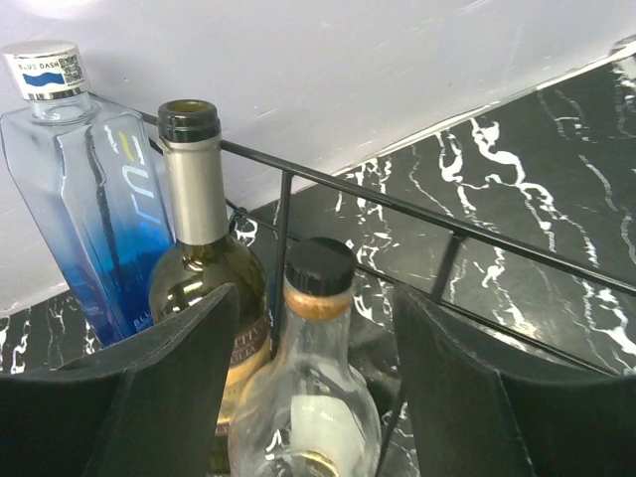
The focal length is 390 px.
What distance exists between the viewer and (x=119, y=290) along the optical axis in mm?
258

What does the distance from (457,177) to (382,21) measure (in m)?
0.156

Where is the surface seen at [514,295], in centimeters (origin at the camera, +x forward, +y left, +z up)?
(31.9, -16.1, -4.4)

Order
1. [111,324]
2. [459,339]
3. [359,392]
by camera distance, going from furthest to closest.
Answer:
[111,324], [359,392], [459,339]

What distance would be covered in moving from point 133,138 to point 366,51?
0.175 m

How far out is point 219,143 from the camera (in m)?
0.190

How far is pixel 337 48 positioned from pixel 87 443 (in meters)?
0.282

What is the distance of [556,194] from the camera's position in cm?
32.7

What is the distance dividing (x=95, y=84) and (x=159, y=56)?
0.158ft

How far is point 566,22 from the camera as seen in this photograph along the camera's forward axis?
1.006ft

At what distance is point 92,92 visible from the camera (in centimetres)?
25.9

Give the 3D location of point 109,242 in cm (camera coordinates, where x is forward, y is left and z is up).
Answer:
(23.9, 12.9, 0.0)

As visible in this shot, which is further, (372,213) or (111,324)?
(372,213)

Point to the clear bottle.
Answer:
[316, 417]

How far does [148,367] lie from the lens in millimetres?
72

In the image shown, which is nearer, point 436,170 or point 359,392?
point 359,392

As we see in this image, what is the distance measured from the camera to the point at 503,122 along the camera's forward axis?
1.171ft

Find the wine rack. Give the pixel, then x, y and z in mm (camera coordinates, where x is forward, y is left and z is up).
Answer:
(397, 207), at (163, -33, 15)

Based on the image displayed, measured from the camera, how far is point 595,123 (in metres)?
0.330
